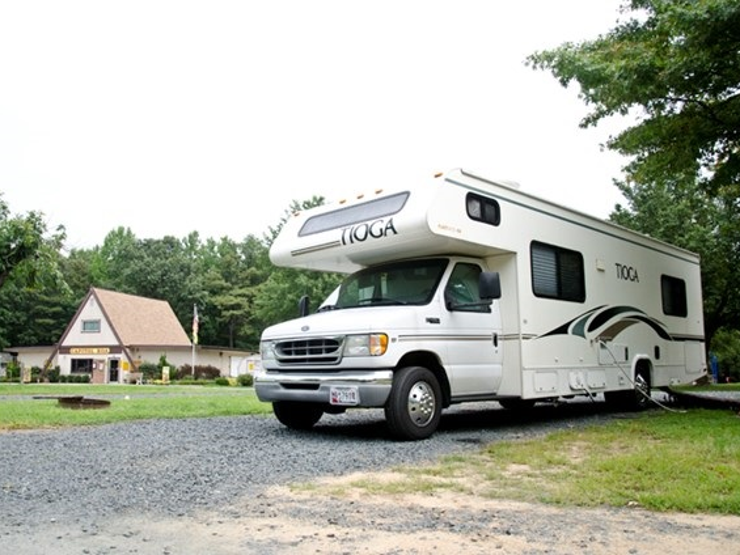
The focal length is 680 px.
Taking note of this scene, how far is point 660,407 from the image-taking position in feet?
39.6

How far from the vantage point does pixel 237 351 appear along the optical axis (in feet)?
175

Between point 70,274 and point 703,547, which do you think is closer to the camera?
point 703,547

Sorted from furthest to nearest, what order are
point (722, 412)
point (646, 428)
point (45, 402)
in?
point (45, 402) > point (722, 412) > point (646, 428)

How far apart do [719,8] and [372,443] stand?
6.76 m

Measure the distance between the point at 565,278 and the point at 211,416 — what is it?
591 centimetres

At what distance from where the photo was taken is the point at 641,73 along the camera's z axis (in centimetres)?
973

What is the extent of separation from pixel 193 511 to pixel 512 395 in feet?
17.0

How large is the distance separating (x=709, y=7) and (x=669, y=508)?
6.68m

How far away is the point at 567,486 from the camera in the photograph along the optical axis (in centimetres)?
523

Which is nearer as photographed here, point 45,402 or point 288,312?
point 45,402

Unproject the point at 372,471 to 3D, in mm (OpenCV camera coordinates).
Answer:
(22, 1699, 5936)

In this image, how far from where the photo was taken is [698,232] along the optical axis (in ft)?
86.2

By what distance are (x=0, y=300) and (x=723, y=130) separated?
201ft

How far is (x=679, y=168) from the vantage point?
1222 centimetres

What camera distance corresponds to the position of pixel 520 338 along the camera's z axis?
8.75 m

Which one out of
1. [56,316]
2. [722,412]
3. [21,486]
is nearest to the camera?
[21,486]

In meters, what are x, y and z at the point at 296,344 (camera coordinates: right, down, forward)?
(-0.87, 0.80, 8.07)

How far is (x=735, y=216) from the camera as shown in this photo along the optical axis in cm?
2451

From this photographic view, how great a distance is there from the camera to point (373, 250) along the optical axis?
27.8 ft

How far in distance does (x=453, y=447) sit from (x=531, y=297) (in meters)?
2.58

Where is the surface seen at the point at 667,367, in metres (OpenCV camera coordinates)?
(5.28, 1.59, 12.20)

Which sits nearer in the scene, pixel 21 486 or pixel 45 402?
pixel 21 486
